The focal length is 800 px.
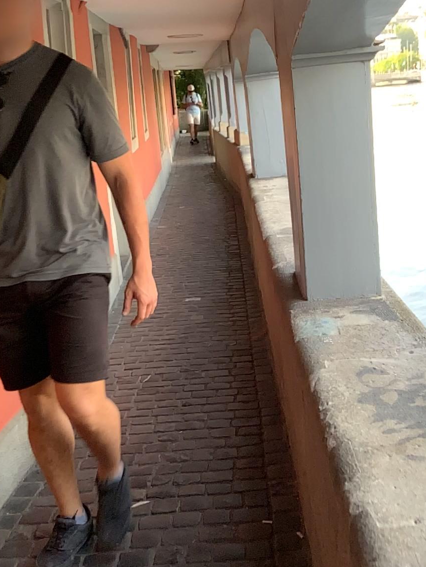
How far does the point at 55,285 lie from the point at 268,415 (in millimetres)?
1412

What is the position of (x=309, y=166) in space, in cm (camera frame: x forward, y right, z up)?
(274, 33, 41)

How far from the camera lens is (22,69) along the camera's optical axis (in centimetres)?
215

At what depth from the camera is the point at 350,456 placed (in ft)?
5.49

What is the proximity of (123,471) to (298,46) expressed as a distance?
1638 millimetres

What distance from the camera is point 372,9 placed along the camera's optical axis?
6.81 ft

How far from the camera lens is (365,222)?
9.10 feet

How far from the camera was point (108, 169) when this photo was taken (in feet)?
7.46

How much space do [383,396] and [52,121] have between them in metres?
1.12

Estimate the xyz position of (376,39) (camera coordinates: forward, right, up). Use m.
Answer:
(2.47, 0.51, 0.77)

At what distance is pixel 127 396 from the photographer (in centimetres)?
370

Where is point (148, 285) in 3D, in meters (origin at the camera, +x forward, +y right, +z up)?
(2.27, -0.18, 0.00)

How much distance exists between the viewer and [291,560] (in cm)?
235

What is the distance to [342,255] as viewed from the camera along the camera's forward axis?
2.78 metres

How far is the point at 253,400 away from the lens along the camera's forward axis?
11.5 feet

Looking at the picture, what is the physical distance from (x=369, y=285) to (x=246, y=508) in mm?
885
